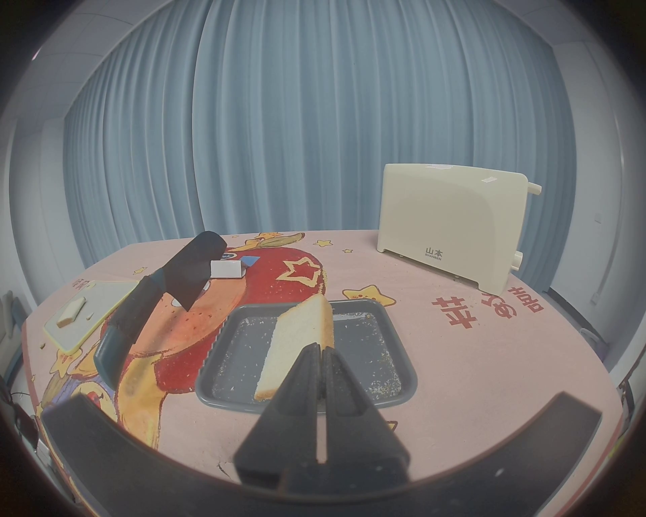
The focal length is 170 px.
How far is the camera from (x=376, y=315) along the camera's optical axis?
0.168 metres

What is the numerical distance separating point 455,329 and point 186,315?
0.983 ft

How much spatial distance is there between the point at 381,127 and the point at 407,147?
0.178 meters

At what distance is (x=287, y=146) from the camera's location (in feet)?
2.597

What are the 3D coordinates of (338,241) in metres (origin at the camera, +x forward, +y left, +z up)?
(0.385, -0.035, 0.038)

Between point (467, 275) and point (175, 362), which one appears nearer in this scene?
point (175, 362)

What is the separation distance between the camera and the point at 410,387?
0.302 feet

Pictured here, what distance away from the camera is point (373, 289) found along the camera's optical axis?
8.52 inches

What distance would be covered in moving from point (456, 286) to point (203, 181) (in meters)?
1.172

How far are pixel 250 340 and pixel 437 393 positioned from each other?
15.9cm

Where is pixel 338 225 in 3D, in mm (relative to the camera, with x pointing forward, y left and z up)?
(933, -87, 181)

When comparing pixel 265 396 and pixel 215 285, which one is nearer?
pixel 265 396

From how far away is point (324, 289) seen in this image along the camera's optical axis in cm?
22.1

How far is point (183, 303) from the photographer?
0.175 metres

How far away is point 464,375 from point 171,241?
0.736 meters

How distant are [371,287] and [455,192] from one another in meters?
0.168

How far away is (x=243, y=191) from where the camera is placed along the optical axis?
899mm

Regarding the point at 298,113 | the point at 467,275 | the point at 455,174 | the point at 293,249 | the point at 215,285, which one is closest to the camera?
the point at 455,174

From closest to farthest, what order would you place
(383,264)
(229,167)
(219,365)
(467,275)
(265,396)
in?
(265,396) < (219,365) < (467,275) < (383,264) < (229,167)

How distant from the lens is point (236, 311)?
0.542 feet

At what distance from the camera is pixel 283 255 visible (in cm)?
32.6

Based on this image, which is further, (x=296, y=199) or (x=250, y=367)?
(x=296, y=199)

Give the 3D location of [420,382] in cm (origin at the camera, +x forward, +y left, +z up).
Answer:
(10.3, -7.3, -9.2)
